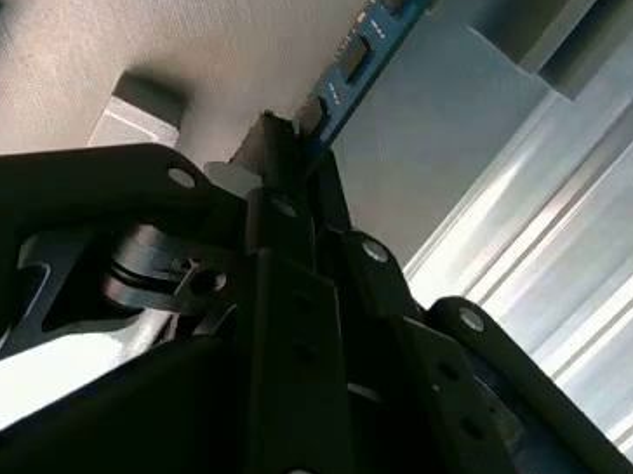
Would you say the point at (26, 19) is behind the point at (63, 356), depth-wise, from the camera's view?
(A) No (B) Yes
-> A
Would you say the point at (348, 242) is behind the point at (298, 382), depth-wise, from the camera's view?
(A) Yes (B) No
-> A
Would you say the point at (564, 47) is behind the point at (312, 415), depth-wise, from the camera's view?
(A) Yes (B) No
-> A
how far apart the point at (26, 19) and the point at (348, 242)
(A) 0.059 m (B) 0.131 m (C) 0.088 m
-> C
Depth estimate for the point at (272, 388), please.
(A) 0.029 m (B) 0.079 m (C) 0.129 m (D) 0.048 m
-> B
